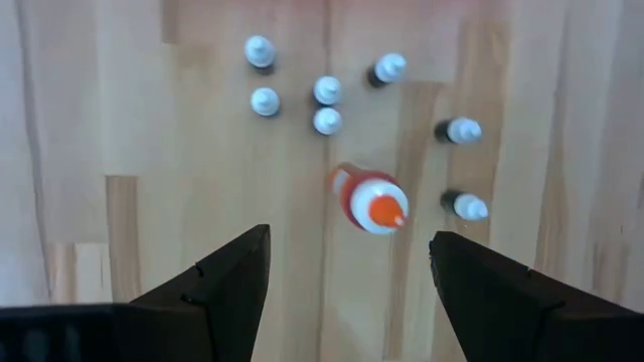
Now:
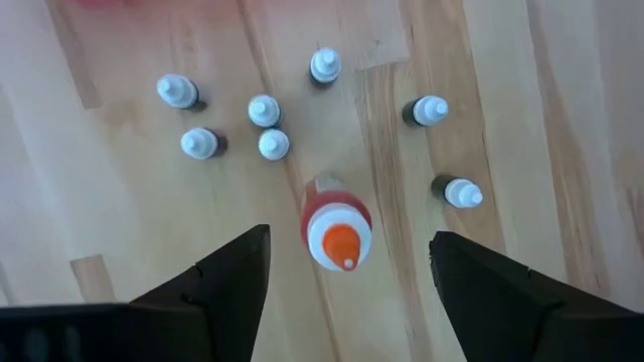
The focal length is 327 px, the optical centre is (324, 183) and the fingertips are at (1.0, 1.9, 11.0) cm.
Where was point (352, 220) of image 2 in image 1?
[397, 195]
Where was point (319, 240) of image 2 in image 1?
[366, 204]
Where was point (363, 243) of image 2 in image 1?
[401, 216]
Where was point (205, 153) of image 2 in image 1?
[269, 111]
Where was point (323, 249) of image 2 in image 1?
[368, 212]
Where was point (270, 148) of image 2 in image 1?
[329, 122]
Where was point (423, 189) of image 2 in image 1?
[434, 196]
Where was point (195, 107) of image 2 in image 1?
[266, 70]
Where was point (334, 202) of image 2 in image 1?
[383, 178]
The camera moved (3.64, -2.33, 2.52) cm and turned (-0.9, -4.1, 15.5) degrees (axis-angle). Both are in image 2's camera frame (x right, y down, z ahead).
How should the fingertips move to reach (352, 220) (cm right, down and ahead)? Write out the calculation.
Match in image 1: (397, 195)
Lens distortion: small
With the camera's turn undone = (397, 195) rotated by (0.9, 4.1, -15.5) degrees = (422, 167)
Parallax in x = 422 - 352 = 70 px
Pixels from centre = 422 - 324 = 98 px
Depth = (focal length · move right - pixels from centre · move ahead) / parallax = (327 · 3.64 - 98 · 2.52) / 70 = (1190.28 - 246.96) / 70 = 943.32 / 70 = 13.5 cm
Right of the camera = (x - centre x) · depth / focal length = (352 - 324) · 13.5 / 327 = 1.2 cm
Down from the camera = (y - centre y) · depth / focal length = (220 - 183) · 13.5 / 327 = 1.5 cm
From the fingertips = (right, down, depth) - fingertips = (1.2, 1.5, 13.5) - (1.0, 1.9, 11.0) = (0.2, -0.4, 2.5) cm
Between the fingers? no
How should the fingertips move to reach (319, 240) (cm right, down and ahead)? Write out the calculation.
Match in image 1: (366, 204)
Lens distortion: small
With the camera's turn undone = (366, 204) rotated by (0.9, 4.1, -15.5) degrees = (393, 184)
Parallax in x = 393 - 319 = 74 px
Pixels from centre = 393 - 324 = 69 px
Depth = (focal length · move right - pixels from centre · move ahead) / parallax = (327 · 3.64 - 69 · 2.52) / 74 = (1190.28 - 173.88) / 74 = 1016.4 / 74 = 13.7 cm
Right of the camera = (x - centre x) · depth / focal length = (319 - 324) · 13.7 / 327 = -0.2 cm
Down from the camera = (y - centre y) · depth / focal length = (240 - 183) · 13.7 / 327 = 2.4 cm
From the fingertips = (right, down, depth) - fingertips = (-0.2, 2.4, 13.7) - (1.0, 1.9, 11.0) = (-1.2, 0.5, 2.7) cm
Between the fingers? no
